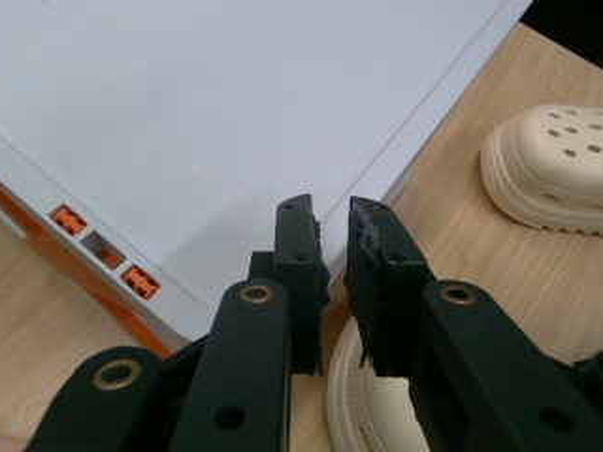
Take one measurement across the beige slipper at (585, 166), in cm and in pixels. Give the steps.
Real size ≈ 10.2 cm
Edges: (585, 108), (585, 232)
Apparent size = 232 − 108 = 124 px
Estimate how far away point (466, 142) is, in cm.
38.0
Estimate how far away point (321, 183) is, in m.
0.112
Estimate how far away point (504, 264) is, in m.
0.323
